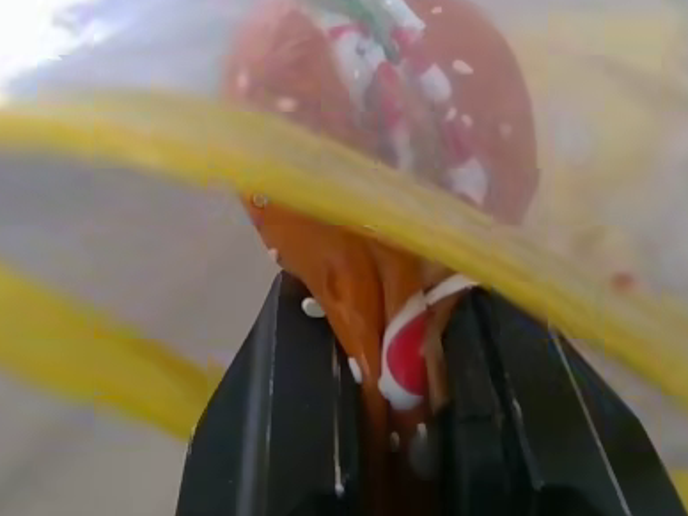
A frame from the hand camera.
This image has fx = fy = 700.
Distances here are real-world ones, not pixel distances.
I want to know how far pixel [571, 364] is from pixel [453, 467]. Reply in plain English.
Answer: The distance separating pixel [571, 364] and pixel [453, 467] is roughly 1.6 cm.
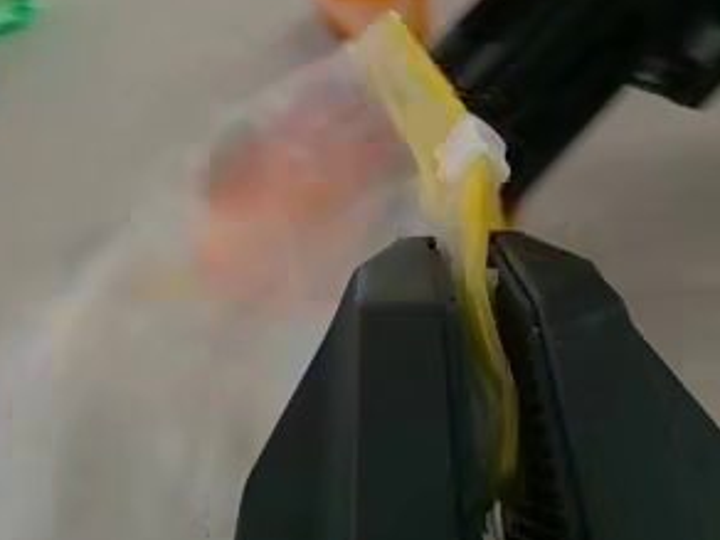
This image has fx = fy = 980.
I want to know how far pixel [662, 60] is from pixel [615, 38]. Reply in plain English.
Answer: The distance separating pixel [662, 60] and pixel [615, 38] is roughly 1.3 cm.
